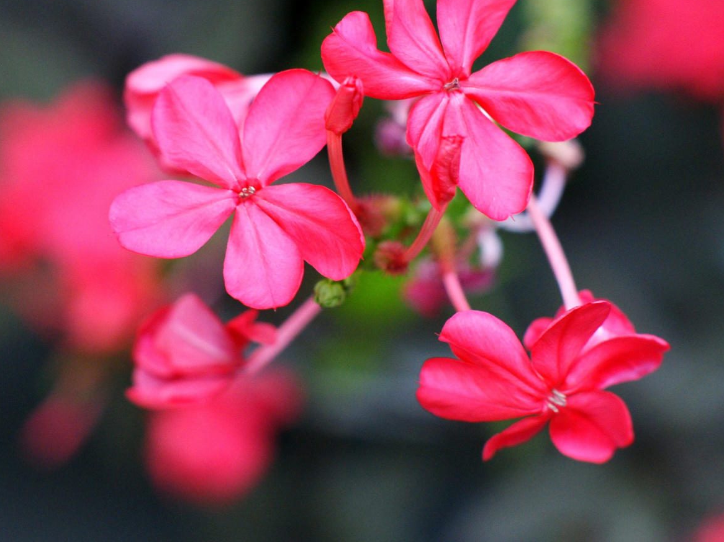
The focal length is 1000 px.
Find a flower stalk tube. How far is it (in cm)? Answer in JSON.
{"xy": [554, 253], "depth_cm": 11.6}
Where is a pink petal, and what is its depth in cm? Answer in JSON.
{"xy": [534, 95], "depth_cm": 9.9}
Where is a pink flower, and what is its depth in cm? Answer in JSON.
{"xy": [457, 90], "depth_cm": 10.1}
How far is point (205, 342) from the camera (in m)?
0.111
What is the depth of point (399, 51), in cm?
9.9
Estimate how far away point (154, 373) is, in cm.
11.2
